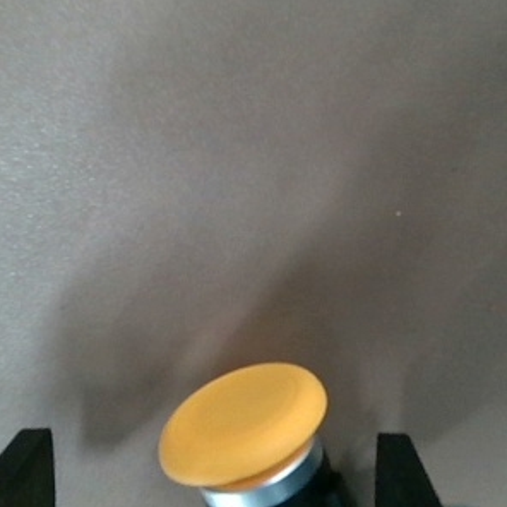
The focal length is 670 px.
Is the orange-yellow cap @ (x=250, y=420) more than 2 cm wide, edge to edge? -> yep
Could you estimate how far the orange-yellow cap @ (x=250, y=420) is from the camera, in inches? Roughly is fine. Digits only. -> 6
